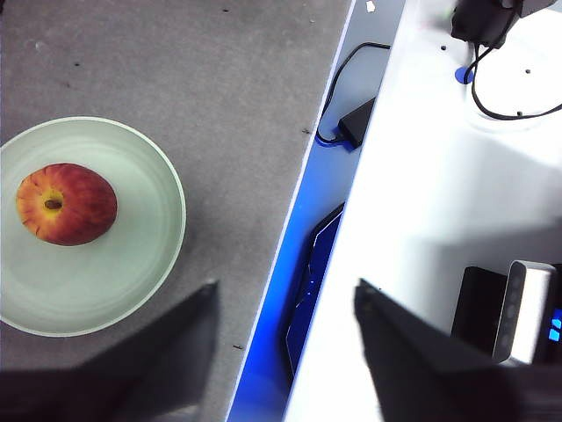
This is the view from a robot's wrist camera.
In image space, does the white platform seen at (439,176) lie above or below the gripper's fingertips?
above
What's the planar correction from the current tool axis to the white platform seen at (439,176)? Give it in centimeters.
15.1 centimeters to the right; 3.4 centimeters down
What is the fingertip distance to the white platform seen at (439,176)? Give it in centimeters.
31.0 centimeters
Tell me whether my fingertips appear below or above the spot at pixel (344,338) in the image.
above
